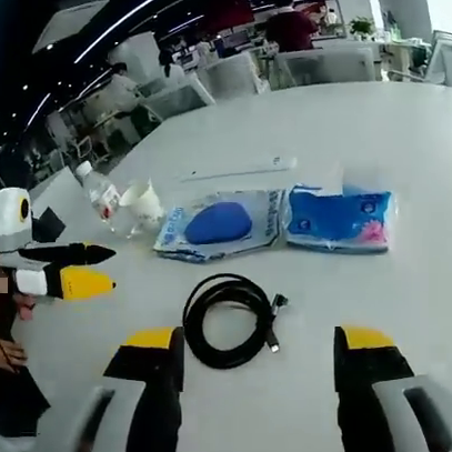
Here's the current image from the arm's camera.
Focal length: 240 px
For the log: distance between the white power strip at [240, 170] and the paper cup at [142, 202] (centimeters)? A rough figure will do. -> 22cm.
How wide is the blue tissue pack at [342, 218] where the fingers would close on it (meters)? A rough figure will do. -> 0.07m.
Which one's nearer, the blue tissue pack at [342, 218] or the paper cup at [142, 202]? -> The blue tissue pack.
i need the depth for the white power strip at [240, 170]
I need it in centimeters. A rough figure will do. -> 49cm.
